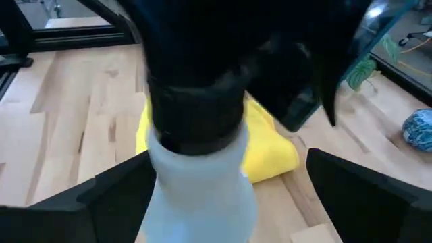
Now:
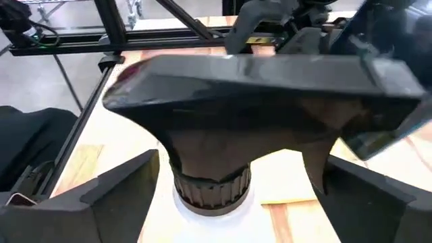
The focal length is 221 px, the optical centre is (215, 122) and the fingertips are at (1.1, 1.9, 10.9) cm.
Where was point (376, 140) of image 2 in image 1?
[302, 108]
